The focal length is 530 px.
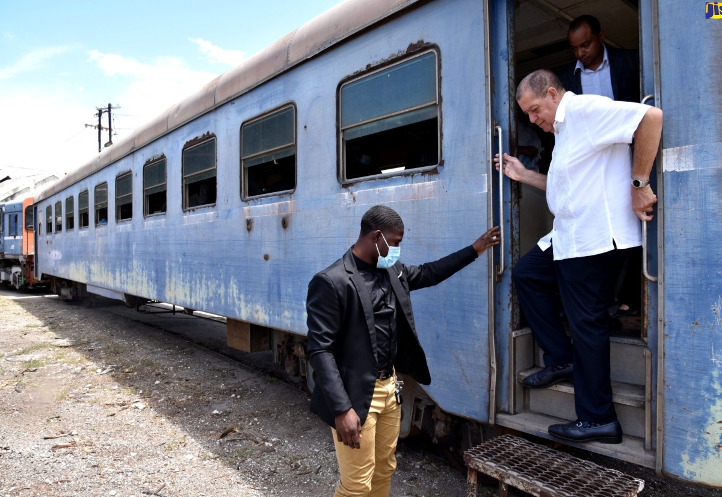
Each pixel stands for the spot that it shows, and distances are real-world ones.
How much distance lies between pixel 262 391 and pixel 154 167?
3311 mm

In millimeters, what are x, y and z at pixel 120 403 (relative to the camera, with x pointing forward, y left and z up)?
(5363, 2455, -1575)

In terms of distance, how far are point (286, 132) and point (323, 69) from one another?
2.19 feet

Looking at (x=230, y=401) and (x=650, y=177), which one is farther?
(x=230, y=401)

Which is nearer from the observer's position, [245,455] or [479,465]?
[479,465]

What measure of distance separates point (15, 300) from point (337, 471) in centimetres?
1639

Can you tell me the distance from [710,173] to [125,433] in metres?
4.61

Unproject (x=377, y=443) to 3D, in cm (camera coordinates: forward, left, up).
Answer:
(252, -8, -93)

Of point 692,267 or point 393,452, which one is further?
point 393,452

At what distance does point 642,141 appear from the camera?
2.20 m

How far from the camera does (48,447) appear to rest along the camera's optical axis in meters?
4.27

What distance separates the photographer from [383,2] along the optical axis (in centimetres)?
342

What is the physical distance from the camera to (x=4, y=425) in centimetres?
484

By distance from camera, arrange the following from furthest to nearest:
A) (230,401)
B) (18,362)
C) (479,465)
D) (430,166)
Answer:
1. (18,362)
2. (230,401)
3. (430,166)
4. (479,465)

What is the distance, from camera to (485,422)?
290cm

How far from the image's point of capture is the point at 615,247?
2.36 m

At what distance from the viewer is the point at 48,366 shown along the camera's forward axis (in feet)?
22.9

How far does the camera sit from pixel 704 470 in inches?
81.6

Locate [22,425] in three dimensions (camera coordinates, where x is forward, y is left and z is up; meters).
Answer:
(4.80, 3.09, -1.61)

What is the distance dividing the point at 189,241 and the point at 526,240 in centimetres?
410

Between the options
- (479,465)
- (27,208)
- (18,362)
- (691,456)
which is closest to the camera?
(691,456)

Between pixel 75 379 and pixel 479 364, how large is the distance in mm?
5432

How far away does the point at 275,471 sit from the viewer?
3.77m
